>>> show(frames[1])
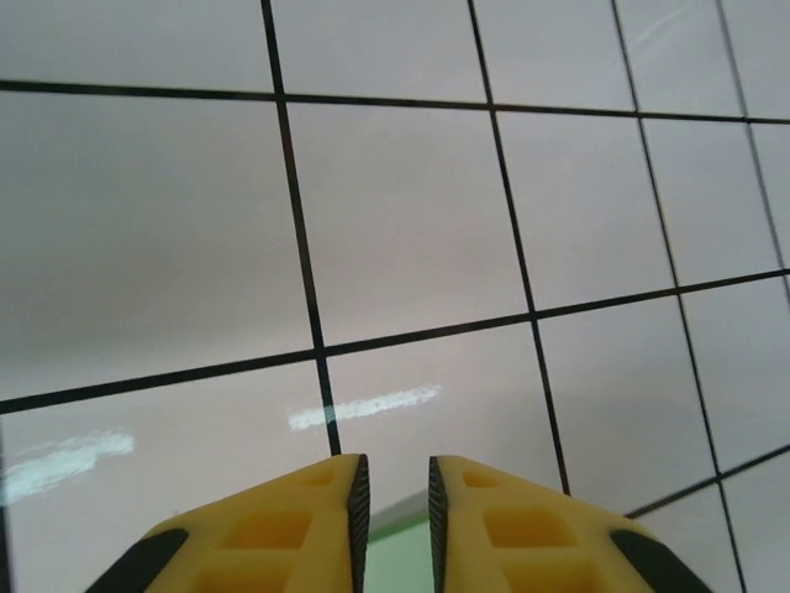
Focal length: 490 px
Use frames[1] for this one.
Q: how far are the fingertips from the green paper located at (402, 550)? ~10.6cm
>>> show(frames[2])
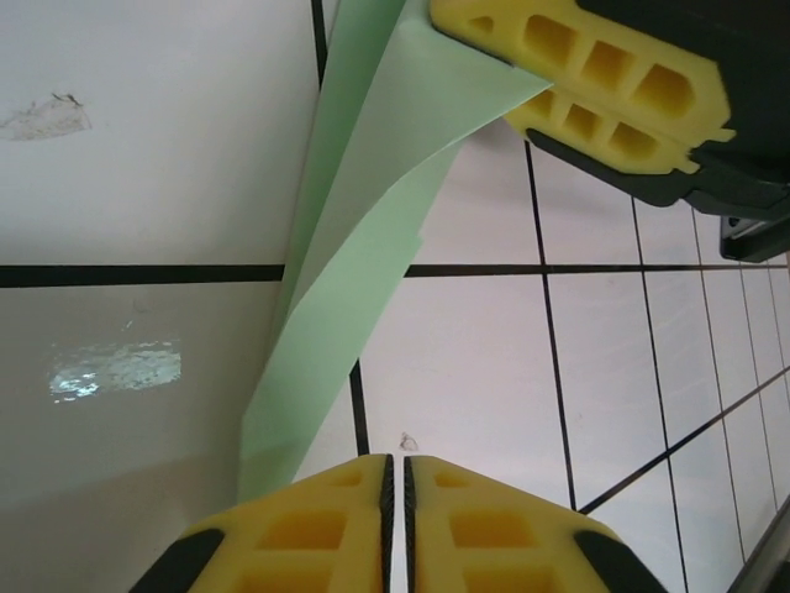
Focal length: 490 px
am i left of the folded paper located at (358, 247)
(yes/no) no
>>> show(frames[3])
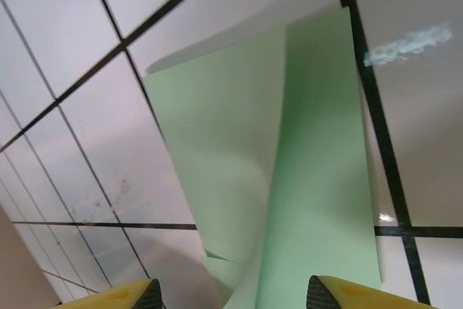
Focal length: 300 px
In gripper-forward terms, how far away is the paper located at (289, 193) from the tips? ~3.9cm
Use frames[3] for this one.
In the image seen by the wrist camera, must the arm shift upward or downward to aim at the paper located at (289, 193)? up
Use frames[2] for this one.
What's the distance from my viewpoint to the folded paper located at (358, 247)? ~13.6cm
